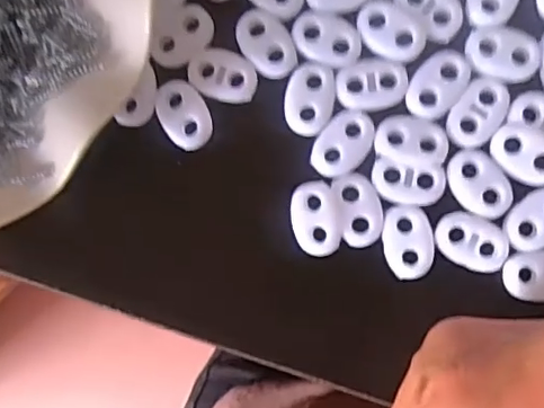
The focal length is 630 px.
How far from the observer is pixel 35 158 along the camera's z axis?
0.638 feet

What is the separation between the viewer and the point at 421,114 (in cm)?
19.6

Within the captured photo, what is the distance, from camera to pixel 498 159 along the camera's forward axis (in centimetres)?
19.3

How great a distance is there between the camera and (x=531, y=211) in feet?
0.63

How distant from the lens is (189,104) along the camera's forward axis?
0.664ft

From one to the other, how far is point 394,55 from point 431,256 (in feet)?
0.21

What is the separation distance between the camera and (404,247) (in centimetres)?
19.6

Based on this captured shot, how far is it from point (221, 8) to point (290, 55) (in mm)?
29

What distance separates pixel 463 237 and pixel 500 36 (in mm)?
62

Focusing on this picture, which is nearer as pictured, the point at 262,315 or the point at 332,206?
the point at 332,206

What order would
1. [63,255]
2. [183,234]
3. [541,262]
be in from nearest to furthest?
[541,262] < [63,255] < [183,234]

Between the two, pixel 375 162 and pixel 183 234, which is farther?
pixel 183 234

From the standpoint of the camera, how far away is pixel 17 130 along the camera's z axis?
7.80 inches

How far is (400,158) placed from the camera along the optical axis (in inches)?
7.69

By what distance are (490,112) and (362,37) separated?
0.05 m

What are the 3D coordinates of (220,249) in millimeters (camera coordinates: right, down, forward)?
(-22, 19, 263)

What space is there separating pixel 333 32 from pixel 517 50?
0.185ft

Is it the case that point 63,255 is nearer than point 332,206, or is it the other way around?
point 332,206

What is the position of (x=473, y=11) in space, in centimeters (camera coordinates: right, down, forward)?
(6.2, -5.9, 19.4)

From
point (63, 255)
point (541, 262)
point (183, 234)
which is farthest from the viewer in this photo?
point (183, 234)

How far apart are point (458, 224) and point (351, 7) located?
76 mm

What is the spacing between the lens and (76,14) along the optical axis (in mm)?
197

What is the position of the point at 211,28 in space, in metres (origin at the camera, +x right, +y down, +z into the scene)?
(-0.020, -0.057, 0.206)
